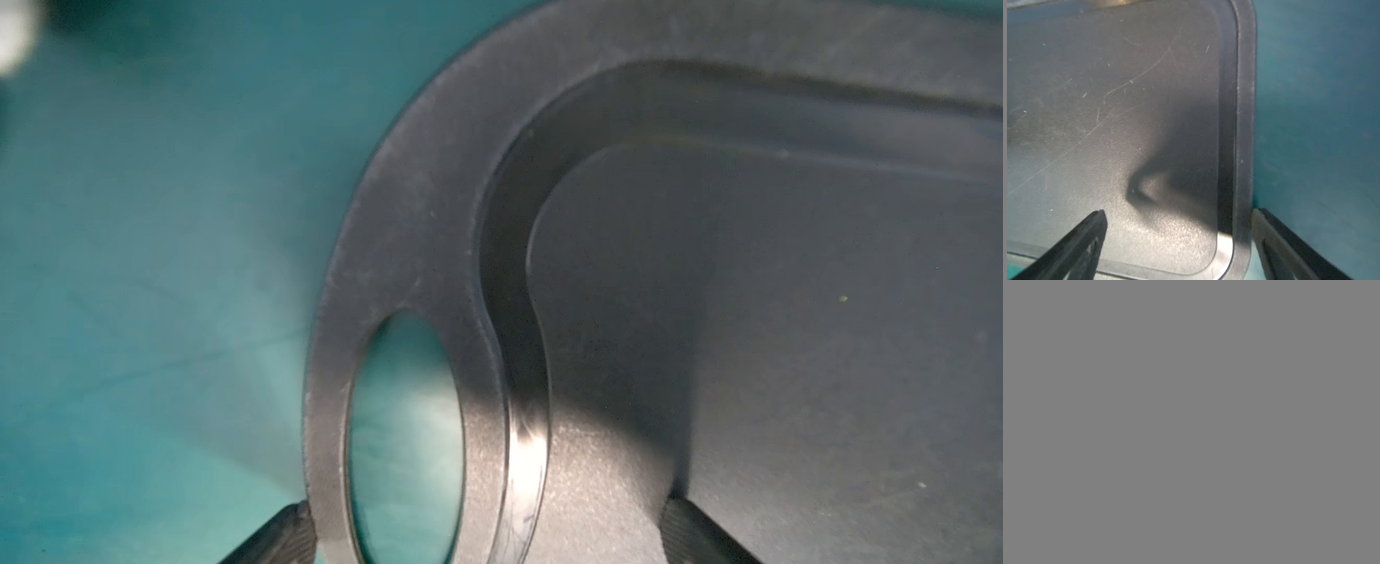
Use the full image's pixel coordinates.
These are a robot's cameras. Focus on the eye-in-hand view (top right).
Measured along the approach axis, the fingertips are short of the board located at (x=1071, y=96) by 50 mm.
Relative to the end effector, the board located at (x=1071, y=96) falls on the left.
